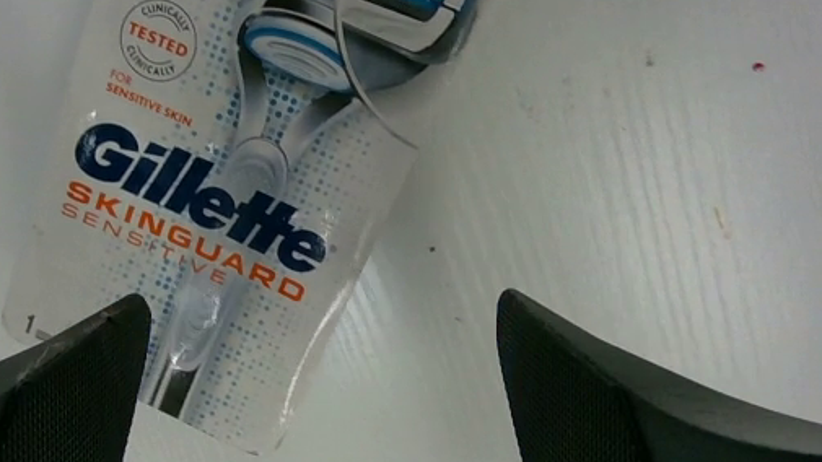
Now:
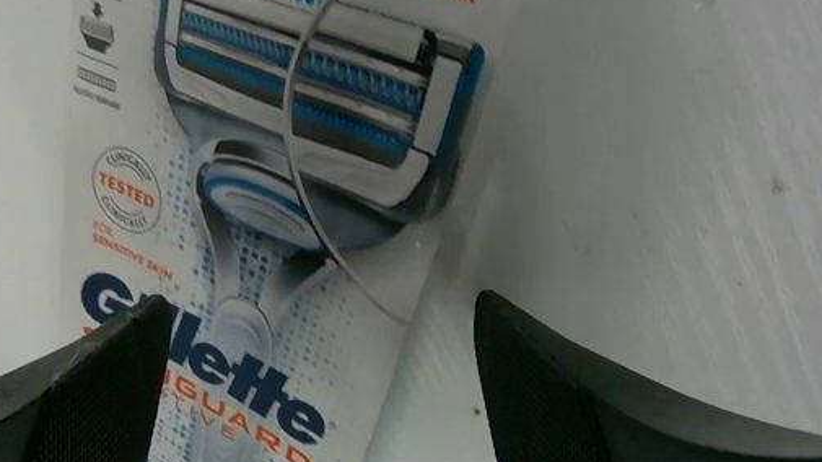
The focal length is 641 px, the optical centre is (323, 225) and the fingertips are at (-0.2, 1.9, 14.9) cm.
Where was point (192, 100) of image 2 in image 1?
out of view
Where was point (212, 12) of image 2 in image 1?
out of view
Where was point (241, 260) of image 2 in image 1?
[270, 102]
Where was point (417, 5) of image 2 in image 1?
out of view
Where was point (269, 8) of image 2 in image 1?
out of view
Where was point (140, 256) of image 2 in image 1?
[158, 104]
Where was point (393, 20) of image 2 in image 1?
out of view
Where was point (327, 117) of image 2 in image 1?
out of view
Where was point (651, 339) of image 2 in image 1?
[575, 166]
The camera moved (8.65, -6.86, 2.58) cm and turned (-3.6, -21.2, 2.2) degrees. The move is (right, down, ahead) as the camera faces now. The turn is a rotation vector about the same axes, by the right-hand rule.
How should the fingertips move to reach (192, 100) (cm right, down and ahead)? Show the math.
Match in image 1: out of view, so can't triangulate
Estimated depth ~ 17.6 cm
Right of the camera = (x - centre x) * depth / focal length = (192 - 323) * 17.6 / 641 = -3.6 cm
Down from the camera = (y - centre y) * depth / focal length = (100 - 225) * 17.6 / 641 = -3.4 cm
From the fingertips = (right, down, depth) - fingertips = (-3.6, -3.4, 17.6) - (-0.2, 1.9, 14.9) = (-3.4, -5.3, 2.7) cm
Would closing now pinch that exact spot? no
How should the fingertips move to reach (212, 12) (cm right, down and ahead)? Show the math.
Match in image 1: out of view, so can't triangulate
Estimated depth ~ 16.3 cm
Right of the camera = (x - centre x) * depth / focal length = (212 - 323) * 16.3 / 641 = -2.8 cm
Down from the camera = (y - centre y) * depth / focal length = (12 - 225) * 16.3 / 641 = -5.4 cm
From the fingertips = (right, down, depth) - fingertips = (-2.8, -5.4, 16.3) - (-0.2, 1.9, 14.9) = (-2.6, -7.3, 1.4) cm
Would closing now pinch that exact spot? no
